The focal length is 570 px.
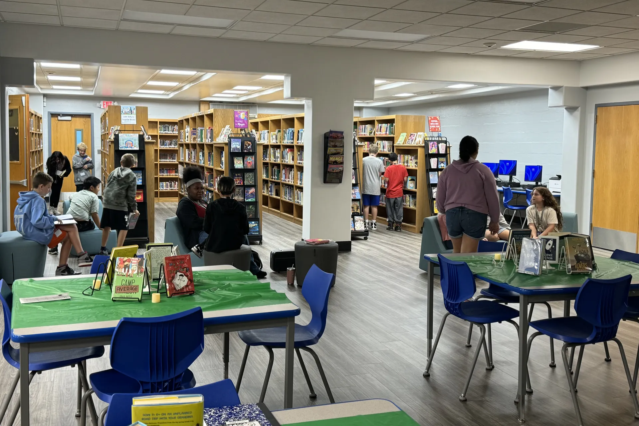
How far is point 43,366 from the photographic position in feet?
9.53

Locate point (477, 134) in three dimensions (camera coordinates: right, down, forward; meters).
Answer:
(4.22, -2.09, 15.31)

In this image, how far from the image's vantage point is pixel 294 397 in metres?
3.71

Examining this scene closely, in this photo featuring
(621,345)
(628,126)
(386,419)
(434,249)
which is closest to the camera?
(386,419)

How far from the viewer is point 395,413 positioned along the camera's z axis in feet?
6.07

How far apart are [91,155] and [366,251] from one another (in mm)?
12472

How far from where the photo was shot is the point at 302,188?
12.0 metres

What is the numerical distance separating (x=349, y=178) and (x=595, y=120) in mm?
4404

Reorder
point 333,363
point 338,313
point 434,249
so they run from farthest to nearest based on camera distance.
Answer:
point 434,249 → point 338,313 → point 333,363

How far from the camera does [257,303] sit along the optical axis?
305cm

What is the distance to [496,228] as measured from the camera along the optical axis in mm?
5516

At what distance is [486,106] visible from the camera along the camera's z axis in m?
14.8

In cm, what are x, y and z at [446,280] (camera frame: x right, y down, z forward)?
(88, 47, 397)

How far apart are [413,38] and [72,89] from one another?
39.7 ft

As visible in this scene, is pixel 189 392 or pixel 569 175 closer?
pixel 189 392

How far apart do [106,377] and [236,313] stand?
2.31ft

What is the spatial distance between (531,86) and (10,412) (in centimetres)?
881

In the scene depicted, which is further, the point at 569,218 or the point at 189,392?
the point at 569,218

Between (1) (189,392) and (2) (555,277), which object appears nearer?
(1) (189,392)

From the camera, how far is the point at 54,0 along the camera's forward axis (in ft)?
19.3

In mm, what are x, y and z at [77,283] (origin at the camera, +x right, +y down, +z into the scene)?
(-1456, 423, 3439)

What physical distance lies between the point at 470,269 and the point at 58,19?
564 cm

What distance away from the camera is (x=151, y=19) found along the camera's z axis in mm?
6750
